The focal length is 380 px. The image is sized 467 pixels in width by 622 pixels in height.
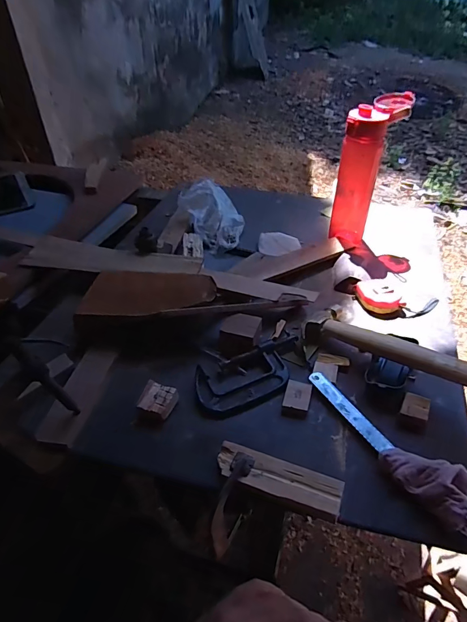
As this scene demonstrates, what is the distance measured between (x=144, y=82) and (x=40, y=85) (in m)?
1.373

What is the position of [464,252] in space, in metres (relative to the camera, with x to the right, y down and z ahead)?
(1.327, -0.325, 2.144)

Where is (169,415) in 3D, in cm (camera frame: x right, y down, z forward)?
(-8.0, 13.6, 47.3)

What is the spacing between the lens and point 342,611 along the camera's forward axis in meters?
0.852

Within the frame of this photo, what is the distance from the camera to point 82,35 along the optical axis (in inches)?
71.30

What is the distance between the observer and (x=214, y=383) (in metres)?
0.498

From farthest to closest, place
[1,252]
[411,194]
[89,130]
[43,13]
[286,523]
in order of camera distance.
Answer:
[411,194]
[89,130]
[43,13]
[286,523]
[1,252]

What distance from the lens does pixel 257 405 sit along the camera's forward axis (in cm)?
48.2

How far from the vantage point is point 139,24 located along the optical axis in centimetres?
227.3

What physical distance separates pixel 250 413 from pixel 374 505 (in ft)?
0.584

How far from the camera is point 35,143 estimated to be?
1.331 metres

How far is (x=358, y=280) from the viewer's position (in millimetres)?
655

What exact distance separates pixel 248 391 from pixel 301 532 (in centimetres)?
71.9

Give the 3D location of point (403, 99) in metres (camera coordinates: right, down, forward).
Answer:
(0.303, -0.368, 0.693)

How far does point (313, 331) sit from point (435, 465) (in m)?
0.241

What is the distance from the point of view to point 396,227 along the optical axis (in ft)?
2.777

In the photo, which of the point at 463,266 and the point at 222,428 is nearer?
the point at 222,428

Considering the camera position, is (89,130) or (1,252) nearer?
(1,252)

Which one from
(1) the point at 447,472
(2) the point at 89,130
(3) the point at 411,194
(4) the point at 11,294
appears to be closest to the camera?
(1) the point at 447,472

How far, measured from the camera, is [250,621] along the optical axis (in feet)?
0.773

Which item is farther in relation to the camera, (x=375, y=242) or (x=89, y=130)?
(x=89, y=130)

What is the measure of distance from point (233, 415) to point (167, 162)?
215.0 centimetres

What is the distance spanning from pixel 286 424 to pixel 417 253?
490mm
